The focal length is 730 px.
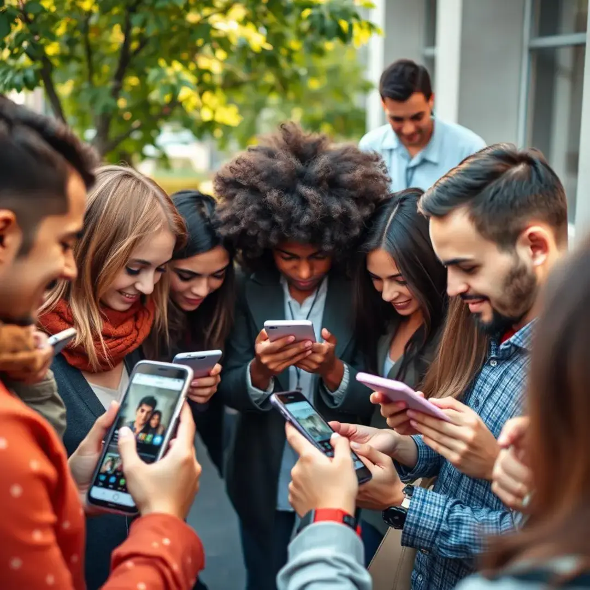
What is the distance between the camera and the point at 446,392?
223 centimetres

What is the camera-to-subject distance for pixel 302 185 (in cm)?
292

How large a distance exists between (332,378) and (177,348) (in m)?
0.65

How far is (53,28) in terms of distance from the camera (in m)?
3.93

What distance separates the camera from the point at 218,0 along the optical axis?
4516 mm

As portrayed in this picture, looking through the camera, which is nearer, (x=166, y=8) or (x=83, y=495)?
(x=83, y=495)

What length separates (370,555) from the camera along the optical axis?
3088 millimetres

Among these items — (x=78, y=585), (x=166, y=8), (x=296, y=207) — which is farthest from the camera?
(x=166, y=8)

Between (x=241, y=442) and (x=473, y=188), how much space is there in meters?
1.67

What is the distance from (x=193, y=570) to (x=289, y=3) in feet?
12.3

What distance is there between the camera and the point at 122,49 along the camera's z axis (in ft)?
14.3

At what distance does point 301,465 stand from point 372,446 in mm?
626

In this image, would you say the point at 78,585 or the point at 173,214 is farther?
the point at 173,214

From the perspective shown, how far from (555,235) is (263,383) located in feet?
4.52

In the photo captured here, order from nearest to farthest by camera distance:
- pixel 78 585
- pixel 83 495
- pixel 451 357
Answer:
pixel 78 585, pixel 83 495, pixel 451 357

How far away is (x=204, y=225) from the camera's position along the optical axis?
2.98m

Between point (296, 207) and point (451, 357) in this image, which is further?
point (296, 207)

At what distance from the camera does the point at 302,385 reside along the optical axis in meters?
3.12

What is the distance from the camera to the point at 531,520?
1.39 meters

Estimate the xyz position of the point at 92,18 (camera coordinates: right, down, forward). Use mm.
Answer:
(-1372, -1872, 4918)

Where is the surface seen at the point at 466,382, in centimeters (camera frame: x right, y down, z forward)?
(52, 26, 218)

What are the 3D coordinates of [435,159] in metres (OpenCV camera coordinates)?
(0.97, -0.93, 4.98)

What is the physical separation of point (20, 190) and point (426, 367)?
1.80 m
